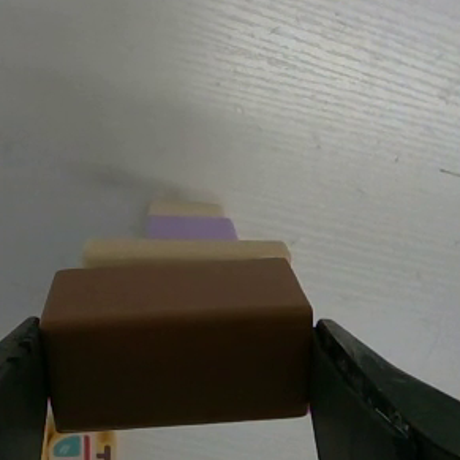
Cutting a taut straight cable from the camera to each object, which object, the brown block near x=171, y=343 or the pale tan rectangular wooden block near x=160, y=206, gets the longer cable?
Answer:
the pale tan rectangular wooden block
Sweeping a ruler's edge bottom-to-top across the picture, which object does it meet first, the pale tan rectangular wooden block near x=160, y=206 or the brown block near x=171, y=343?
Answer:
the brown block
A laser rangefinder at the camera fires one pulse that strikes both the brown block near x=171, y=343 and the pale tan rectangular wooden block near x=160, y=206. Does the reflection off the brown block near x=171, y=343 come back earlier?
Answer:
yes
Cropping away the lower part of the picture bit by bit, which of the brown block near x=171, y=343 or the pale tan rectangular wooden block near x=160, y=206 is the last to remain?
Answer:
the pale tan rectangular wooden block
